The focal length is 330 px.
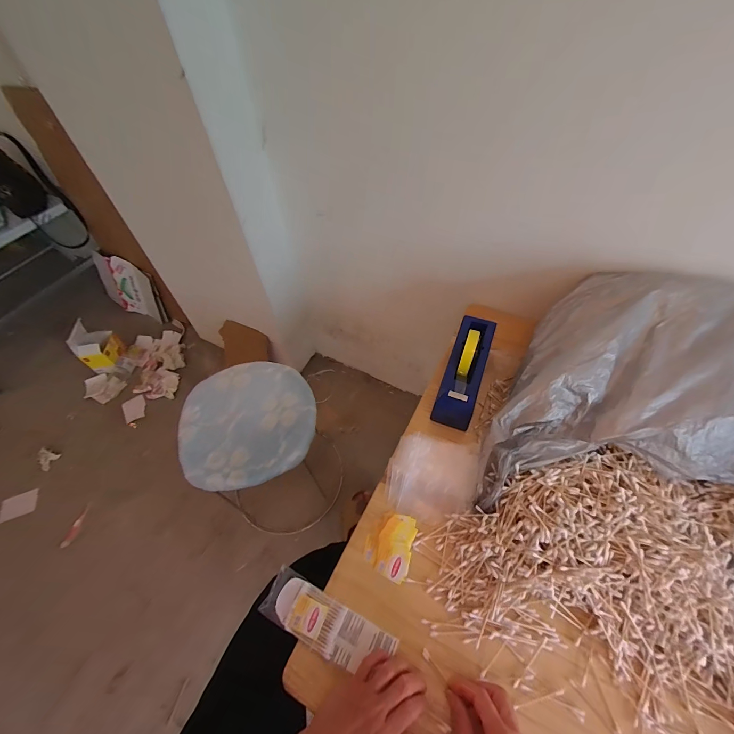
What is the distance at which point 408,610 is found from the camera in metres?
0.462

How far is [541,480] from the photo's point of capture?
1.540ft

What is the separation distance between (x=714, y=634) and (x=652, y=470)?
0.188 meters

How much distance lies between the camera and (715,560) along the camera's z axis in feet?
1.332

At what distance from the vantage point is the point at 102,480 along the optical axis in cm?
110.7

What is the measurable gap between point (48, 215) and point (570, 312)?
1.580m

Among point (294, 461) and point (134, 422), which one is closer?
point (294, 461)

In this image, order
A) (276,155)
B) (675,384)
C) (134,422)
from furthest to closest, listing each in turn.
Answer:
1. (134,422)
2. (276,155)
3. (675,384)

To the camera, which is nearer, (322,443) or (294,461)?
(294,461)

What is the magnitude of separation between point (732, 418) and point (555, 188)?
2.584 feet

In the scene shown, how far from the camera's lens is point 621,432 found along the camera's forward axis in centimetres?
46.7

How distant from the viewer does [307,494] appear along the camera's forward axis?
1038mm

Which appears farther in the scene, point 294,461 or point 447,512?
point 294,461

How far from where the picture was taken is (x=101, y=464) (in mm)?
1143

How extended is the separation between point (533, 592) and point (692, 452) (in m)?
0.285

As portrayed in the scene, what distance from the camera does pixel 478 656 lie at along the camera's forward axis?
43.7 centimetres

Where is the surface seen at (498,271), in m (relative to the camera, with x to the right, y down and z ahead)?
(0.415, -0.301, 1.054)

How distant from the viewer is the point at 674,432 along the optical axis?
44.8 cm

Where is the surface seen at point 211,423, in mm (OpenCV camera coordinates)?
(-341, 124, 733)

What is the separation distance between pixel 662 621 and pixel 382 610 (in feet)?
1.124

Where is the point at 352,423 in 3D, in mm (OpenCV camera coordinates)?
(-51, 195, 1160)

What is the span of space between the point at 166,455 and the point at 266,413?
0.602 m

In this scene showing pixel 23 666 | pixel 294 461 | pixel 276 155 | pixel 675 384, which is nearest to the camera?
pixel 675 384
